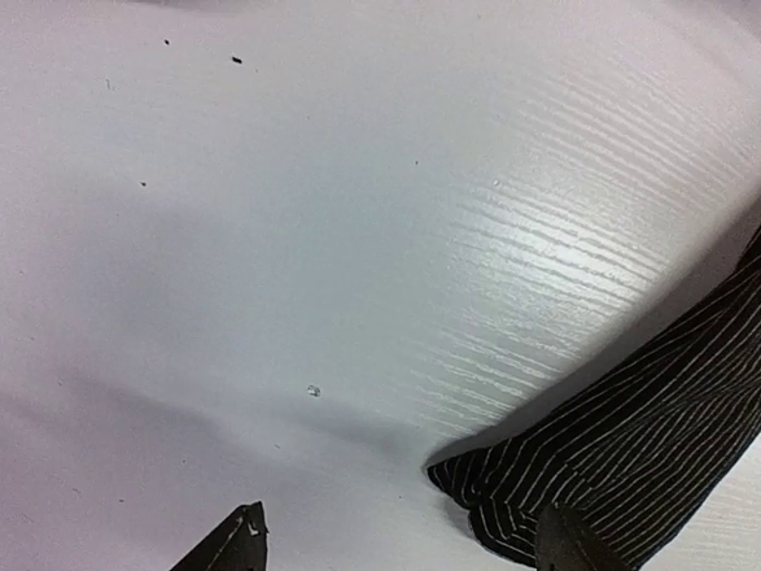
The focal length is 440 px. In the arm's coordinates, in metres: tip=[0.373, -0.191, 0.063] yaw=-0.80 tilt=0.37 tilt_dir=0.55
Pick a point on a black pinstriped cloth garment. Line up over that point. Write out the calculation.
Black pinstriped cloth garment: at (635, 450)
Spot straight below the gripper: (388, 437)
Error right in the image ≈ 0.098 m
Error up in the image ≈ -0.011 m
Image right, in the arm's axes = (cos(yaw), sin(yaw)) = (cos(-0.80), sin(-0.80)) = (0.697, -0.717)
Image up, in the arm's axes = (-sin(yaw), cos(yaw)) = (0.717, 0.697)
Move = error right × image right + error up × image up = 0.098 × (0.697, -0.717) + (-0.011) × (0.717, 0.697) = (0.060, -0.078) m
Target = tip + move = (0.373, -0.191) + (0.060, -0.078) = (0.433, -0.269) m
Distance to move = √(0.060² + (-0.078)²) = 0.098 m
Lined up to begin with (within 0.02 m)? 0.098 ≥ 0.02, so no
